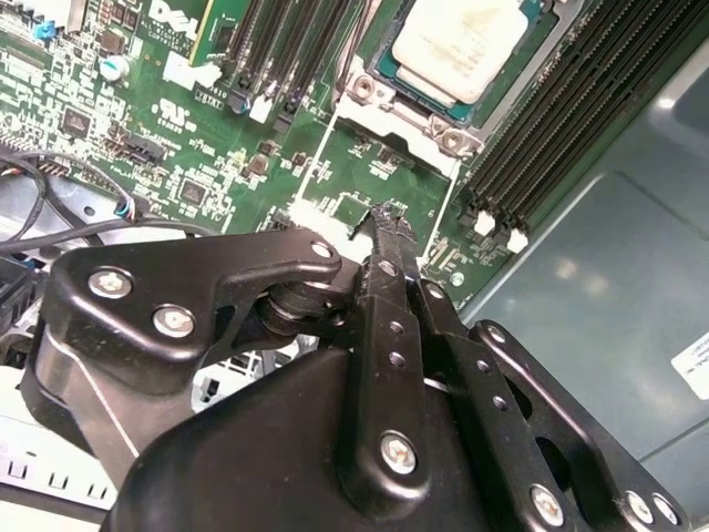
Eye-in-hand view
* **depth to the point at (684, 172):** 7 in.
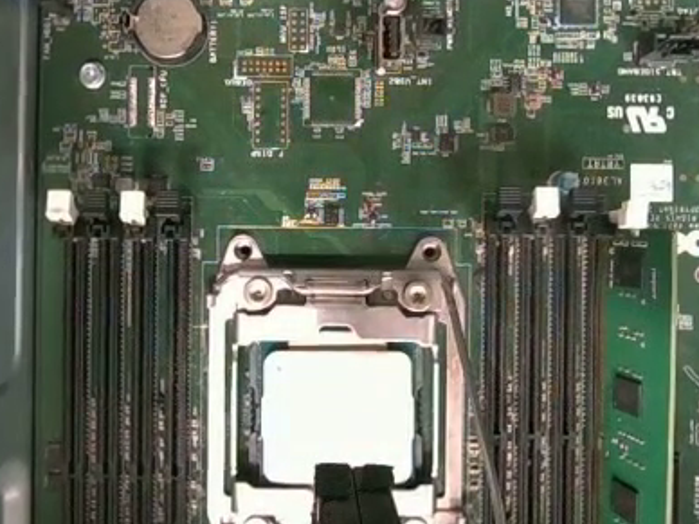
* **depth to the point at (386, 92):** 8 in.
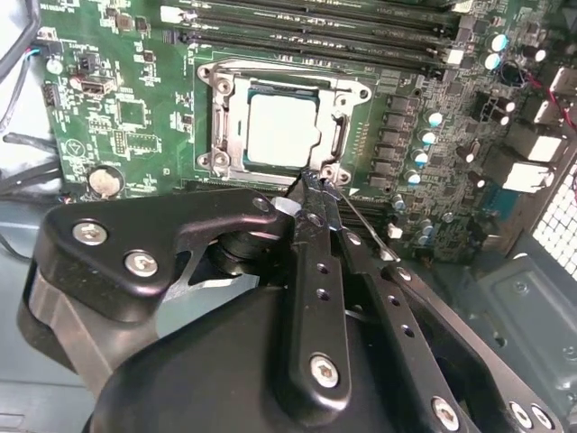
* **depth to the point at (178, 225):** 3 in.
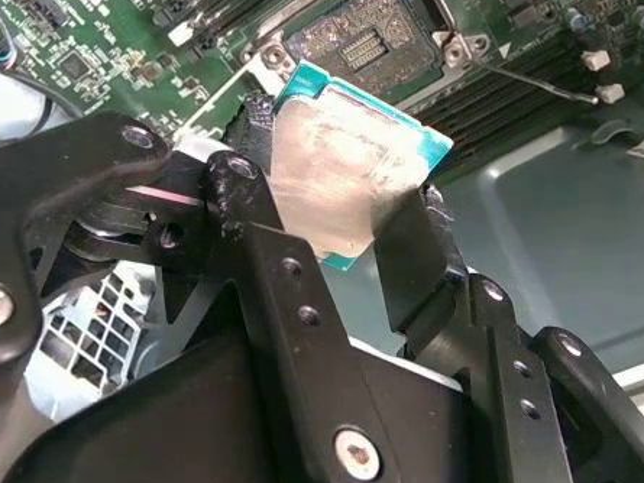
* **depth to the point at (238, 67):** 11 in.
